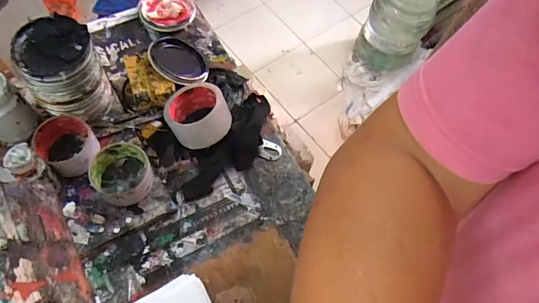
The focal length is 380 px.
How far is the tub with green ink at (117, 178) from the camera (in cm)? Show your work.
Endpoints: (88, 174), (154, 174)
Real size ~ 9.6 cm
Apparent size = 154 - 88 = 66 px
Depth = focal length * real size / apparent size = 380 * 9.6 / 66 = 55.3 cm
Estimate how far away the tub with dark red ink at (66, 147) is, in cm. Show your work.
Endpoints: (38, 126), (88, 170)
Real size ~ 10.0 cm
Apparent size = sqrt((88 - 38)**2 + (170 - 126)**2) = 67 px
Depth = focal length * real size / apparent size = 380 * 10.0 / 67 = 56.7 cm
